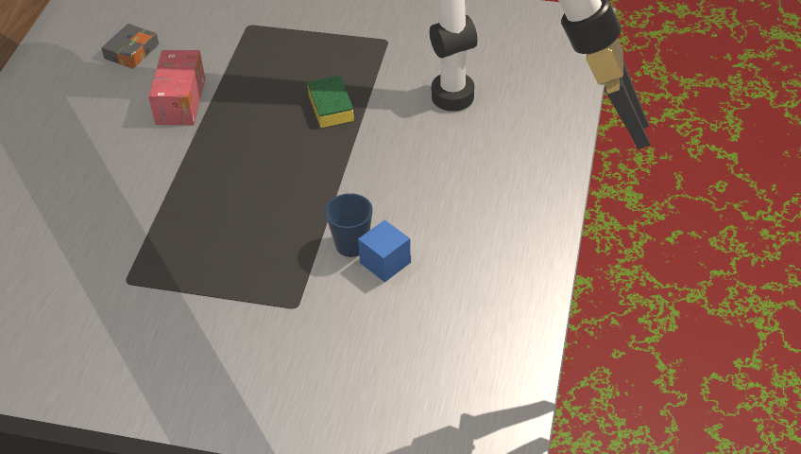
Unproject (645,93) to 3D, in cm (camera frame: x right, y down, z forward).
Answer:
(65.0, -35.5, 308.1)

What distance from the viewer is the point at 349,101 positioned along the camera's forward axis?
2071mm

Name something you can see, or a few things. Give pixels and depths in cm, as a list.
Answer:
- block [384,251]: 179.5 cm
- box [177,87]: 205.7 cm

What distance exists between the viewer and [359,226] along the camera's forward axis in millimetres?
1803

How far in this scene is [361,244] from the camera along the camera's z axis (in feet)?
5.960

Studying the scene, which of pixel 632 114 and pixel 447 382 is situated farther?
pixel 447 382

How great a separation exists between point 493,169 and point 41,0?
1.003m

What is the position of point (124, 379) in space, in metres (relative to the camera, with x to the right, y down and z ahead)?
(-0.408, 0.225, 1.713)

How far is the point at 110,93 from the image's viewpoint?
7.079ft

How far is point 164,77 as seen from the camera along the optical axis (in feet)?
6.816

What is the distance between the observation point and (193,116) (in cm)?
208.2

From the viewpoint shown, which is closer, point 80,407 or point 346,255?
point 80,407

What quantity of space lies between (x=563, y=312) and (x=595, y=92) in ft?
1.716

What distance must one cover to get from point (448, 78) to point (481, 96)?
0.093 meters

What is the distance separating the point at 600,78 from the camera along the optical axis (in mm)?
1434

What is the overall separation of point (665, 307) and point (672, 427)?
1.035 feet

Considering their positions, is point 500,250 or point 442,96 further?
point 442,96

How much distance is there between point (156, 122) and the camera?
6.852 feet
